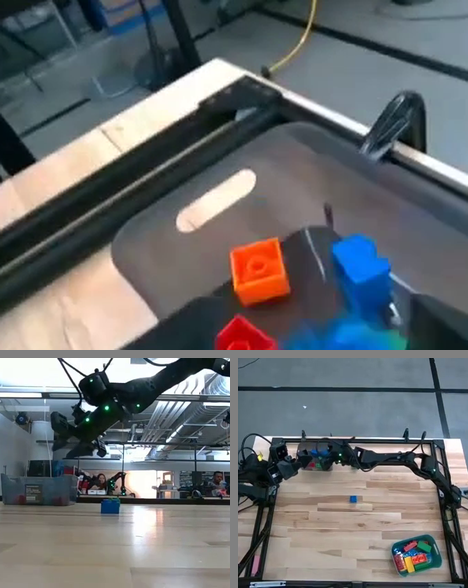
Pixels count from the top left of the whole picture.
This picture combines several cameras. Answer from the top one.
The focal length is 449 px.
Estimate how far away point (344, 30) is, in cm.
233.4
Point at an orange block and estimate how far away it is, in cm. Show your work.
Pixel: (259, 269)
Opposite edges: (251, 243), (265, 301)
Apparent size = sqrt((265 - 251)^2 + (301 - 243)^2) = 60 px
Physical size ≈ 3.8 cm
Distance = focal length * physical size / apparent size = 449 * 3.8 / 60 = 28.4 cm
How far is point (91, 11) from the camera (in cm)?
277.3
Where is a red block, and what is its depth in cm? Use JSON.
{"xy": [244, 349], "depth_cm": 23.8}
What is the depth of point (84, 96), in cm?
244.0
